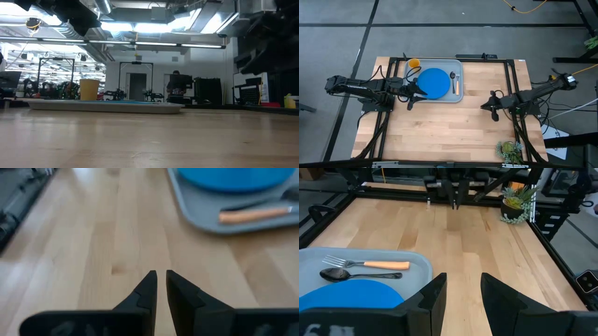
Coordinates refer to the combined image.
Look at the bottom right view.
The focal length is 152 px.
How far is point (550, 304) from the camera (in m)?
0.355
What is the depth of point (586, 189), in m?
0.658
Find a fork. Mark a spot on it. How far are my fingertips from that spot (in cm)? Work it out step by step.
Where the fingertips would meet: at (463, 280), depth ≈ 11.0 cm
Fork: at (369, 264), depth ≈ 37.8 cm
Ahead = object depth - fingertip depth = 37.8 - 11.0 = 26.8 cm
Right of the fingertips ≈ -21.2 cm
Down from the fingertips ≈ 0.8 cm
Straight-line distance = √(ahead² + right² + down²) = √(26.8² + (-21.2)² + 0.8²) = 34.2 cm
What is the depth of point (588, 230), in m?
2.595
